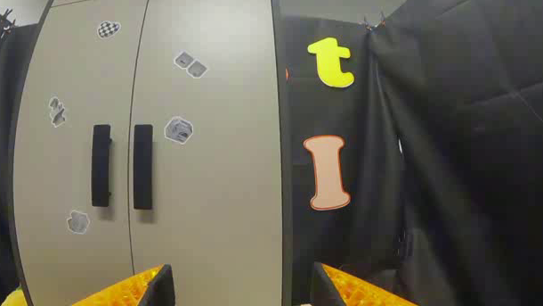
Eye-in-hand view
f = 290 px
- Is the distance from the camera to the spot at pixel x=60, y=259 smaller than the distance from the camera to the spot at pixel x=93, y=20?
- Yes
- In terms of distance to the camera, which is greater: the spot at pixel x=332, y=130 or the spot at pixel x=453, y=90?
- The spot at pixel x=332, y=130, by depth.
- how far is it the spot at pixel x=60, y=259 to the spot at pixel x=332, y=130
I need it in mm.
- approx 1012 mm
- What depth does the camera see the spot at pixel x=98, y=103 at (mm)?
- About 428 mm.
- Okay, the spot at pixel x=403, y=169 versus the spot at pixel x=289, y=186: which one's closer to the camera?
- The spot at pixel x=289, y=186.
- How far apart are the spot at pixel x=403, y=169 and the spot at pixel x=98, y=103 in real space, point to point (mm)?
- Close to 1048 mm.
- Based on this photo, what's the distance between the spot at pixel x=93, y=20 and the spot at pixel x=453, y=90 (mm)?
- I get 997 mm.
